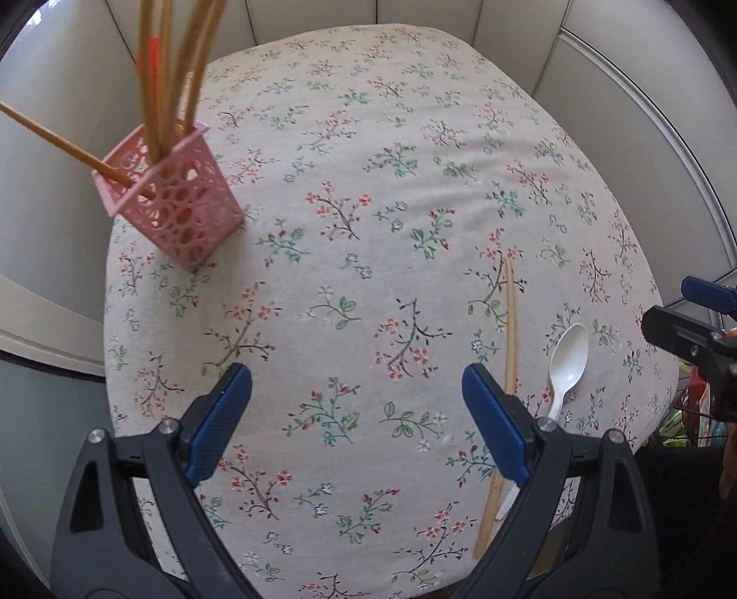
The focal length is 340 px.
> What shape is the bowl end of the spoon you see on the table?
The bowl end of the spoon is oval.
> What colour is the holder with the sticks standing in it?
The holder is pink.
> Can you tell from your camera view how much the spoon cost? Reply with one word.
No
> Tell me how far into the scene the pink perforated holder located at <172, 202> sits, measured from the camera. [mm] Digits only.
147
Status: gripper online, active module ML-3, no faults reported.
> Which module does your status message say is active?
The active module is ML-3.
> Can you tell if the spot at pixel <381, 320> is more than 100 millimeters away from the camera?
yes
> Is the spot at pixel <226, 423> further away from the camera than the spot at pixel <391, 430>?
no
